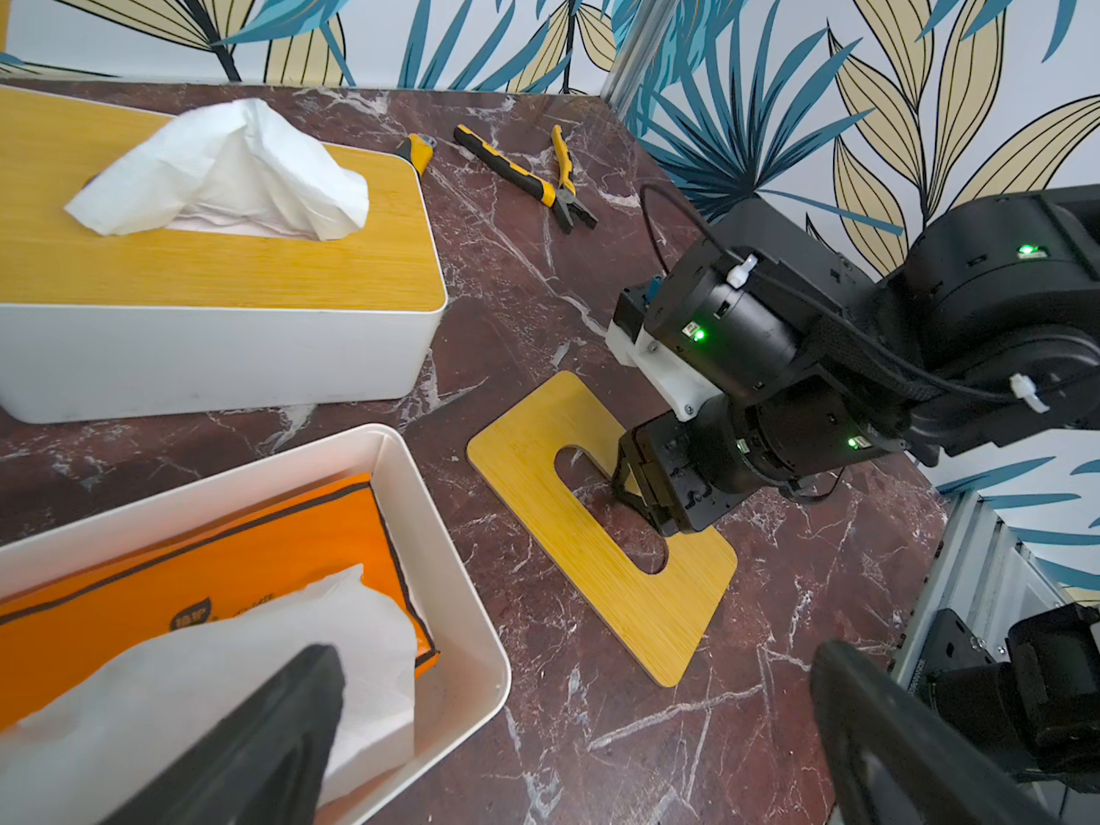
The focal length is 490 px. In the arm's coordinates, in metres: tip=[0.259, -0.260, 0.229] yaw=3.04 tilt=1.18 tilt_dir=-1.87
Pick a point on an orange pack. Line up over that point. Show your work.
Orange pack: pixel (163, 584)
Spot straight below the gripper: (415, 733)
Error right in the image ≈ -0.103 m
Error up in the image ≈ 0.040 m
Image right, in the arm's axes = (cos(yaw), sin(yaw)) = (cos(3.04), sin(3.04)) = (-0.995, 0.101)
Image up, in the arm's axes = (-sin(yaw), cos(yaw)) = (-0.101, -0.995)
Move = error right * image right + error up * image up = -0.103 * (-0.995, 0.101) + 0.040 * (-0.101, -0.995) = (0.098, -0.050) m
Goal = tip + move = (0.259, -0.260) + (0.098, -0.050) = (0.357, -0.310) m
Distance to move = sqrt(0.098^2 + (-0.050)^2) = 0.110 m
Already lined up (within 0.02 m)? 0.110 >= 0.02, so no
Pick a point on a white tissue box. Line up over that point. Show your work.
White tissue box: pixel (461, 688)
Spot straight below the gripper: (415, 733)
Error right in the image ≈ 0.015 m
Error up in the image ≈ 0.016 m
Image right, in the arm's axes = (cos(yaw), sin(yaw)) = (cos(3.04), sin(3.04)) = (-0.995, 0.101)
Image up, in the arm's axes = (-sin(yaw), cos(yaw)) = (-0.101, -0.995)
Move = error right * image right + error up * image up = 0.015 * (-0.995, 0.101) + 0.016 * (-0.101, -0.995) = (-0.017, -0.014) m
Goal = tip + move = (0.259, -0.260) + (-0.017, -0.014) = (0.242, -0.274) m
Distance to move = sqrt((-0.017)^2 + (-0.014)^2) = 0.022 m
Already lined up (within 0.02 m)? 0.022 >= 0.02, so no
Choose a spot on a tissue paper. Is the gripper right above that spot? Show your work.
Tissue paper: pixel (226, 172)
Spot straight below the gripper: (415, 733)
Error right in the image ≈ -0.136 m
Error up in the image ≈ 0.189 m
Image right, in the arm's axes = (cos(yaw), sin(yaw)) = (cos(3.04), sin(3.04)) = (-0.995, 0.101)
Image up, in the arm's axes = (-sin(yaw), cos(yaw)) = (-0.101, -0.995)
Move = error right * image right + error up * image up = -0.136 * (-0.995, 0.101) + 0.189 * (-0.101, -0.995) = (0.116, -0.202) m
Goal = tip + move = (0.259, -0.260) + (0.116, -0.202) = (0.375, -0.462) m
Distance to move = sqrt(0.116^2 + (-0.202)^2) = 0.233 m
Lined up (within 0.02 m)? 0.233 >= 0.02, so no
